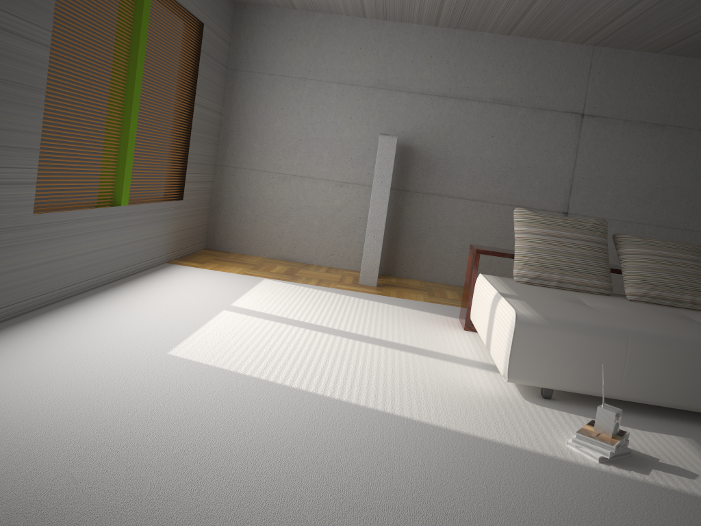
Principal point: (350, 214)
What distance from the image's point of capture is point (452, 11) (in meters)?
6.74

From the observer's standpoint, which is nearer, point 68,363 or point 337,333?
point 68,363

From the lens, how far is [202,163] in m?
7.20

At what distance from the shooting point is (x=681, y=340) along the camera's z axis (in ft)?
11.7

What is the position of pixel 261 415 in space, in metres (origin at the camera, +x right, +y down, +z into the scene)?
(-0.43, 0.96, 2.90)

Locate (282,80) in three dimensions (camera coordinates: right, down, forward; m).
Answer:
(-0.86, -1.69, 7.62)

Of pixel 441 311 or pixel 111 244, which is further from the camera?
pixel 441 311

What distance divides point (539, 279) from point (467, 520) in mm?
2883

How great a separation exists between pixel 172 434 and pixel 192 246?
4.84 metres

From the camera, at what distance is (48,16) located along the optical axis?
3.77m

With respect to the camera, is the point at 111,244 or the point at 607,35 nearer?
the point at 111,244

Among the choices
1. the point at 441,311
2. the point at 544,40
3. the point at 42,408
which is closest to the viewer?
the point at 42,408

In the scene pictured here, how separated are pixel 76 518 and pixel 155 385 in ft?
3.87

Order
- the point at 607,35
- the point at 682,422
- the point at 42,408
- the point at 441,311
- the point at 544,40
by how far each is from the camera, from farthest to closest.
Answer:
the point at 544,40 > the point at 607,35 > the point at 441,311 > the point at 682,422 > the point at 42,408

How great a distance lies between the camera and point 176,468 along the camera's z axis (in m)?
2.31

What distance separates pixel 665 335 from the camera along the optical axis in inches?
142

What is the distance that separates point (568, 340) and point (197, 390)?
214 centimetres

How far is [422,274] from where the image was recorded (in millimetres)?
7633

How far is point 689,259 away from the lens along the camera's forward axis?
16.0 ft

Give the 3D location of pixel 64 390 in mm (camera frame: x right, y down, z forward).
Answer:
(-1359, 835, 2870)

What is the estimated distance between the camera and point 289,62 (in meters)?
7.60

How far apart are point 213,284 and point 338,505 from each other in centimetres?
373

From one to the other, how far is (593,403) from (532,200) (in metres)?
4.03
